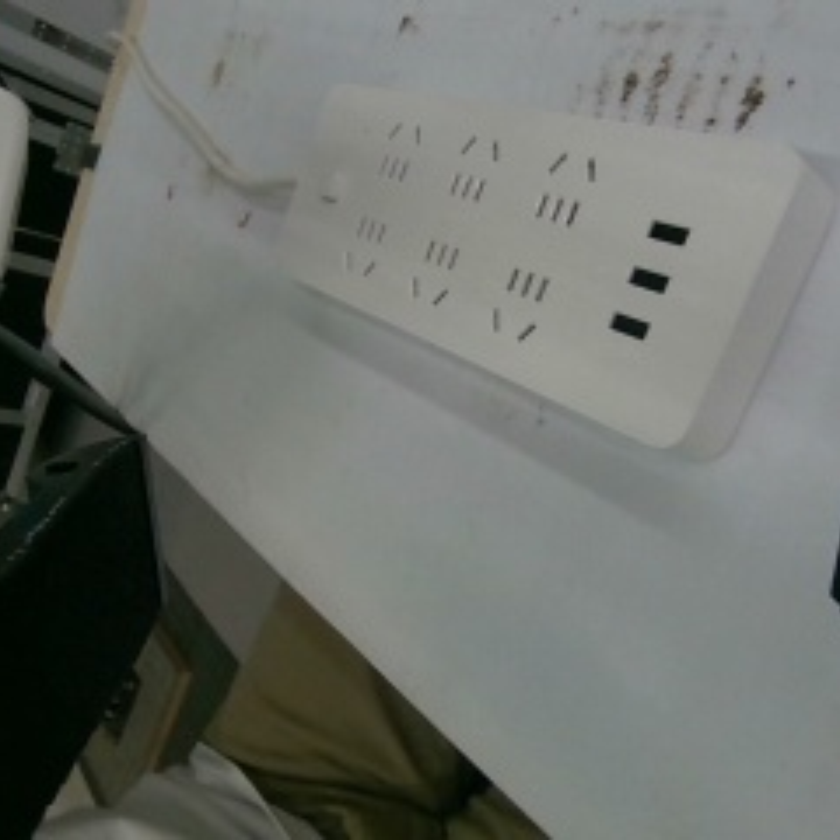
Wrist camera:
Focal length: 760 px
* **the power strip physical width:** 3 in.
* **the power strip depth value:** 9 in.
